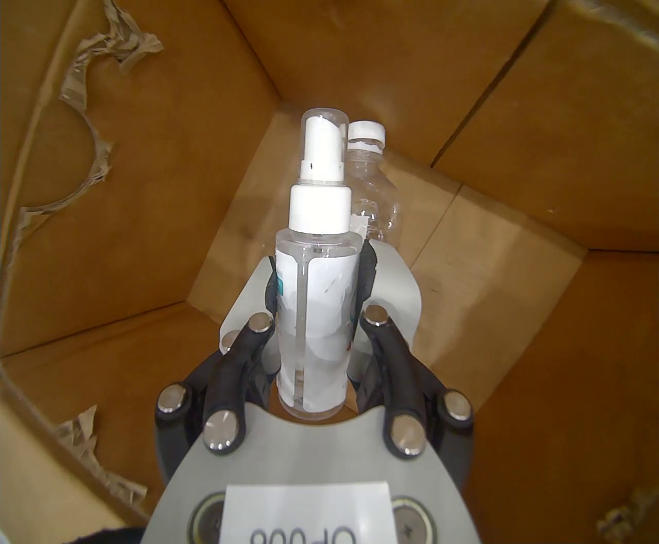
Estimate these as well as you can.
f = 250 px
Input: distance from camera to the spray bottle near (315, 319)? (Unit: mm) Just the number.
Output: 108
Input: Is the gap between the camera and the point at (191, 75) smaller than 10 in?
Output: yes
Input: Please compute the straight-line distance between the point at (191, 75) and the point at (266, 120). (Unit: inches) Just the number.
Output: 3.5
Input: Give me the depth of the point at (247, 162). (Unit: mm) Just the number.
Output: 228
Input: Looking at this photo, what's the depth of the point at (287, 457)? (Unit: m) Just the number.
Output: 0.054
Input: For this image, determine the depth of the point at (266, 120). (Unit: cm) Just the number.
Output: 21.8
